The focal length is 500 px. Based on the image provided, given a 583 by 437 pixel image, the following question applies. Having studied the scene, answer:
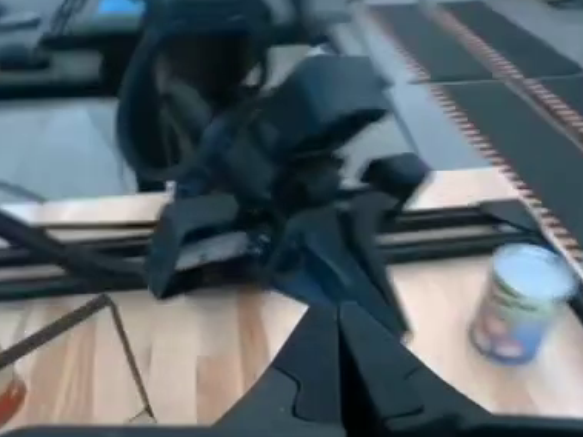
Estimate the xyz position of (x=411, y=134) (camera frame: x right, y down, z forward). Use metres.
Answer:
(0.602, -0.420, 2.565)

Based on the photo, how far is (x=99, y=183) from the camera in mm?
2127

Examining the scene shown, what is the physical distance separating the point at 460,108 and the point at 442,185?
7.416 feet

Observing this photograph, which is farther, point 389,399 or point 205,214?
point 205,214

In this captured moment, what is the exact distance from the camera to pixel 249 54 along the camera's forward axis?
284 mm

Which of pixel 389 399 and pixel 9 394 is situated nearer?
pixel 389 399

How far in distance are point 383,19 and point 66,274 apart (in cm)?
397.4

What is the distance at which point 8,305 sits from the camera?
540 millimetres

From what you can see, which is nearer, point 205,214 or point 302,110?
point 205,214

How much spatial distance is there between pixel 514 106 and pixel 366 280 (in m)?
2.896

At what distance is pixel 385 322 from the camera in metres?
0.253

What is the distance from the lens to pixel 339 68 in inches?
9.99

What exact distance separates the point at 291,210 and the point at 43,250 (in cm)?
36.0

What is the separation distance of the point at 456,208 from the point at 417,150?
6.132 feet

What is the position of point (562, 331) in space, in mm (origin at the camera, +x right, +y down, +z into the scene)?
(281, 118, 523)

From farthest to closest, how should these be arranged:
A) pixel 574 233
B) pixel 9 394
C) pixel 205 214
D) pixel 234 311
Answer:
pixel 574 233 > pixel 234 311 > pixel 9 394 > pixel 205 214

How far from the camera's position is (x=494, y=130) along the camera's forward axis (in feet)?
8.560

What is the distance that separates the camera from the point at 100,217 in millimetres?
656

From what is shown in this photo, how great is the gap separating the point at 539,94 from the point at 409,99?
756mm

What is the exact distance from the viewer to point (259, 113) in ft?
0.925

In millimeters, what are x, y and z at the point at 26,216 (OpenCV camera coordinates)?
(-354, -3, 656)

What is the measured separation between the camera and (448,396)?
6.6cm

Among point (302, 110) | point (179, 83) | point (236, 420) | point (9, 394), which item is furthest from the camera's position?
point (9, 394)
